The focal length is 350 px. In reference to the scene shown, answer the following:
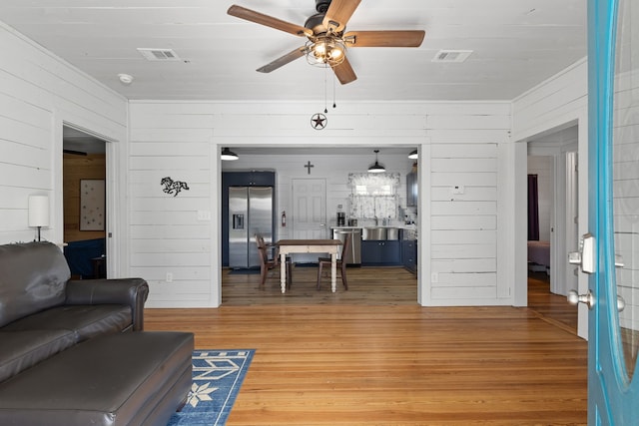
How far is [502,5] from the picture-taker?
7.88ft

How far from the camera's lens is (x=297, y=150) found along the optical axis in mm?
7281

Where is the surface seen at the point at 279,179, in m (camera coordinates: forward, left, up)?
(7.96, 0.92, 0.78)

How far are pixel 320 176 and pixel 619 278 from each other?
7.31 metres

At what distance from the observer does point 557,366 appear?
269 centimetres

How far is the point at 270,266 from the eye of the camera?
552 cm

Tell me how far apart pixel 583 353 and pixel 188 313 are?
3.93 metres

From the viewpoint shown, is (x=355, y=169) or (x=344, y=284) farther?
(x=355, y=169)

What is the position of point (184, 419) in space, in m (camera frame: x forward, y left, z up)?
(1.99, 0.77, -1.18)

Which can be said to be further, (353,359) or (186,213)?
(186,213)

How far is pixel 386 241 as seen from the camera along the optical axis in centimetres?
750

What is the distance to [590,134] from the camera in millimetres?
922

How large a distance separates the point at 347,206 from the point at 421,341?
5.04m

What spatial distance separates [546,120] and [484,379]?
112 inches

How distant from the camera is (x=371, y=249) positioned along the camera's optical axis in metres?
7.52

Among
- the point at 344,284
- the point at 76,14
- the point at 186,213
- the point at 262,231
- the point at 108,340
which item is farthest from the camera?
the point at 262,231

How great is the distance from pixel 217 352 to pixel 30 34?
117 inches

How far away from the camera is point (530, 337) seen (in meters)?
3.30

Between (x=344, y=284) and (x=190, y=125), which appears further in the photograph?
(x=344, y=284)

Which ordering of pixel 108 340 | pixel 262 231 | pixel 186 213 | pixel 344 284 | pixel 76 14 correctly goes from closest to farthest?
pixel 108 340
pixel 76 14
pixel 186 213
pixel 344 284
pixel 262 231

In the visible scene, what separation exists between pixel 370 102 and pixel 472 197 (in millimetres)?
1751

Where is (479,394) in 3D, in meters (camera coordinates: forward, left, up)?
(2.27, -1.05, -1.19)

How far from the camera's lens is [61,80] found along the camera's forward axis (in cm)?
320
